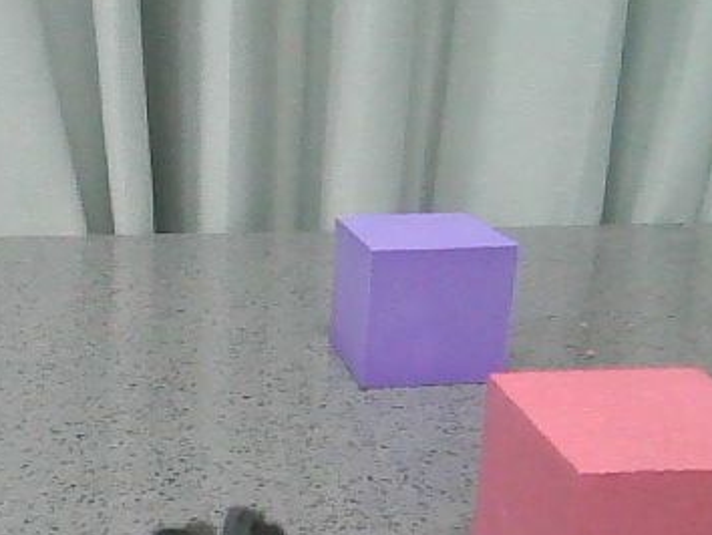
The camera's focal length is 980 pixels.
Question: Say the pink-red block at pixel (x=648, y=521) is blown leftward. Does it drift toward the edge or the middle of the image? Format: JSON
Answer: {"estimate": "the middle"}

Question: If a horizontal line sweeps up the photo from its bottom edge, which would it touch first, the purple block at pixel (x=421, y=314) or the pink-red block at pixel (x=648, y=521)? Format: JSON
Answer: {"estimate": "the pink-red block"}

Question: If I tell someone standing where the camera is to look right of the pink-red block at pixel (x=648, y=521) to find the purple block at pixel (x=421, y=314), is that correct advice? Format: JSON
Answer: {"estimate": "no"}

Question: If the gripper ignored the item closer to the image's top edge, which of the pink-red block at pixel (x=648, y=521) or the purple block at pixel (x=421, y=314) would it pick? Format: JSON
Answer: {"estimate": "the pink-red block"}

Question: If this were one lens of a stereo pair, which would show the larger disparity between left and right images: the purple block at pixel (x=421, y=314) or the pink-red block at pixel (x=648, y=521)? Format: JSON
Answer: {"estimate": "the pink-red block"}

